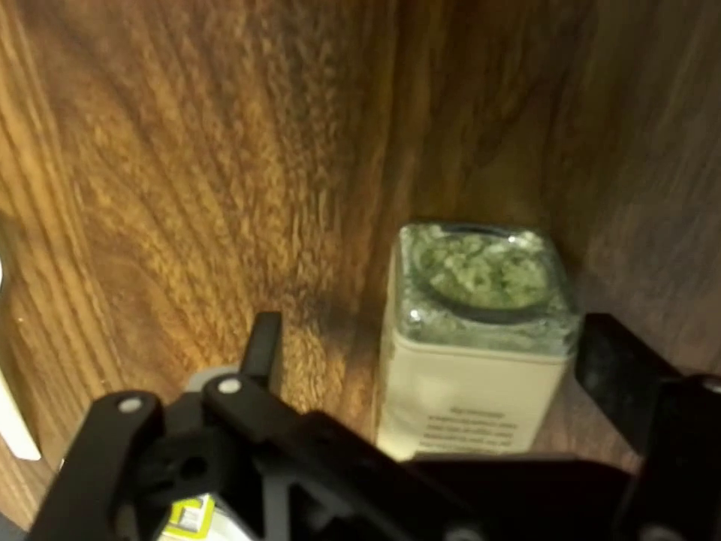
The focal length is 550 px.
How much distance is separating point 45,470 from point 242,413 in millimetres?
202

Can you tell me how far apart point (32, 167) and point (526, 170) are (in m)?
0.133

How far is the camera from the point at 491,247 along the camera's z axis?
14.6 centimetres

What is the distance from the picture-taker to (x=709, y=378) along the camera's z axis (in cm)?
12.3

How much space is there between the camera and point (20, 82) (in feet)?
0.435

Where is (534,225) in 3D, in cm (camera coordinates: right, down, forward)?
(4.8, -1.3, 15.6)

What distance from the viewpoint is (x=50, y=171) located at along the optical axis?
0.487ft

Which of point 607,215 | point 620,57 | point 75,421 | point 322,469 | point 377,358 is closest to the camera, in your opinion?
point 322,469

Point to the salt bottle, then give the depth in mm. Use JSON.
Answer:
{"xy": [479, 289], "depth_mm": 135}

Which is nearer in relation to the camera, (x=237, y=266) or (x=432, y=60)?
(x=432, y=60)

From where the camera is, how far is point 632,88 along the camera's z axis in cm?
13.1

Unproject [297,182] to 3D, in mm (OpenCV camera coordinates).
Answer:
(-17, -24, 149)

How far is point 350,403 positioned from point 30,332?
11.9 cm

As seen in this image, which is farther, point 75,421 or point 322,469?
point 75,421

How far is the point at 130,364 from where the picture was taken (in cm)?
19.9

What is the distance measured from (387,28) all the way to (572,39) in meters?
0.041

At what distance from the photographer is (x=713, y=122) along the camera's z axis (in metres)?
0.136

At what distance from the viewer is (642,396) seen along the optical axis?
13.3 cm
